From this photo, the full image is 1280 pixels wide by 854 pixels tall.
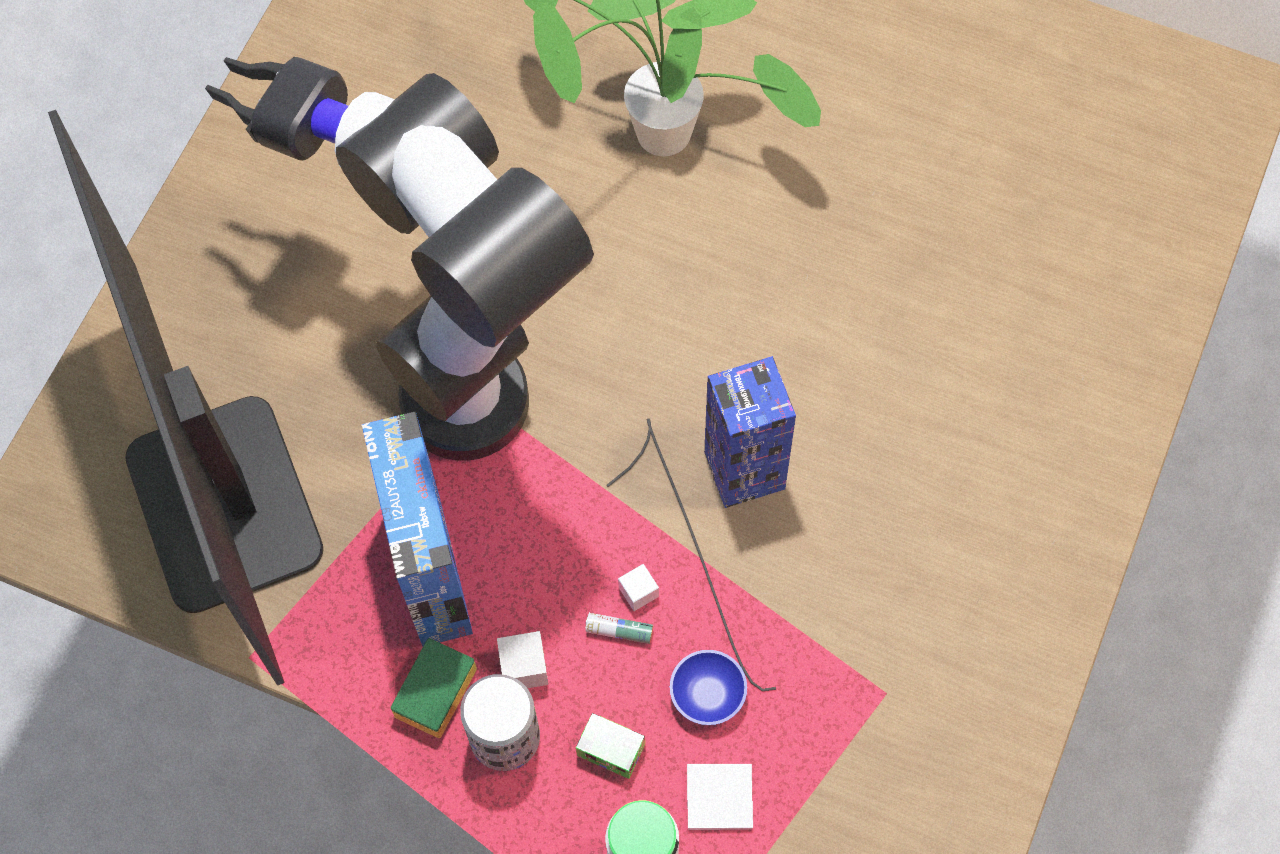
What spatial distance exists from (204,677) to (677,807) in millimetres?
1138

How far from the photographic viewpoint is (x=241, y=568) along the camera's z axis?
80.59 inches

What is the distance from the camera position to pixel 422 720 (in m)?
2.096

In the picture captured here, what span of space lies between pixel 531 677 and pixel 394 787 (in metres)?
0.897

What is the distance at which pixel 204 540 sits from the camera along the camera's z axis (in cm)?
175.9

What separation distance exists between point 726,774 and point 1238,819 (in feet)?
3.705

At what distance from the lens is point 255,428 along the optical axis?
2256mm

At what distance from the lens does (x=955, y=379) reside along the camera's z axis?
2.280 m

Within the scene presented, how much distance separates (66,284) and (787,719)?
65.16 inches

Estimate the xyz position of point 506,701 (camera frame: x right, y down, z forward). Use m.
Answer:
(-0.133, 0.274, 2.026)

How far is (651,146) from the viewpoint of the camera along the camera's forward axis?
2378mm

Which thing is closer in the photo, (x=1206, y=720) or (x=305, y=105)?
(x=305, y=105)

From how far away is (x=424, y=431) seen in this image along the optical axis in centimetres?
222.5

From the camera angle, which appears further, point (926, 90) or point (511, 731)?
point (926, 90)

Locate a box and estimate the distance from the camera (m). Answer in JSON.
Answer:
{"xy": [416, 528], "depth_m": 1.976}

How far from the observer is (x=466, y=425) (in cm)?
222.7

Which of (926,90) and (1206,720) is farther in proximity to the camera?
(1206,720)

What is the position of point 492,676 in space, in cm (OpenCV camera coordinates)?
(-14.8, 25.0, 203.8)
